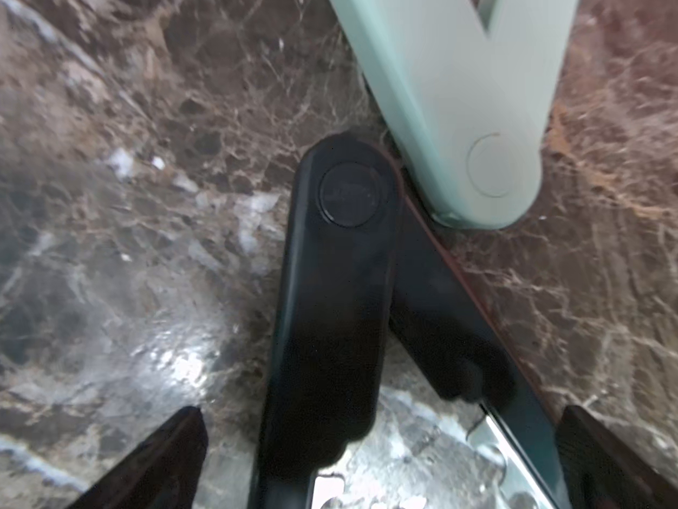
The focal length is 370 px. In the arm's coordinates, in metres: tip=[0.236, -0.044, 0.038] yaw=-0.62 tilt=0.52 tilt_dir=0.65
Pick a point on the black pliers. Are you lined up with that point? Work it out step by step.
Black pliers: at (334, 297)
Going straight down, the gripper lands at: (377, 422)
Offset right in the image ≈ -0.011 m
Offset up in the image ≈ 0.031 m
Image right, in the arm's axes = (cos(yaw), sin(yaw)) = (cos(-0.62), sin(-0.62)) = (0.814, -0.581)
Image up, in the arm's axes = (-sin(yaw), cos(yaw)) = (0.581, 0.814)
Move = offset right × image right + offset up × image up = -0.011 × (0.814, -0.581) + 0.031 × (0.581, 0.814) = (0.009, 0.032) m
Goal = tip + move = (0.236, -0.044) + (0.009, 0.032) = (0.245, -0.012) m
Distance to move = √(0.009² + 0.032²) = 0.033 m
Lined up (within 0.02 m)? 0.033 ≥ 0.02, so no
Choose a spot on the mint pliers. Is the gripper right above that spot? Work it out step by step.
Mint pliers: at (457, 71)
Going straight down, the gripper lands at: (377, 422)
Offset right in the image ≈ 0.023 m
Offset up in the image ≈ 0.089 m
Image right, in the arm's axes = (cos(yaw), sin(yaw)) = (cos(-0.62), sin(-0.62)) = (0.814, -0.581)
Image up, in the arm's axes = (-sin(yaw), cos(yaw)) = (0.581, 0.814)
Move = offset right × image right + offset up × image up = 0.023 × (0.814, -0.581) + 0.089 × (0.581, 0.814) = (0.070, 0.059) m
Goal = tip + move = (0.236, -0.044) + (0.070, 0.059) = (0.306, 0.015) m
Distance to move = √(0.070² + 0.059²) = 0.092 m
Lined up (within 0.02 m)? 0.092 ≥ 0.02, so no
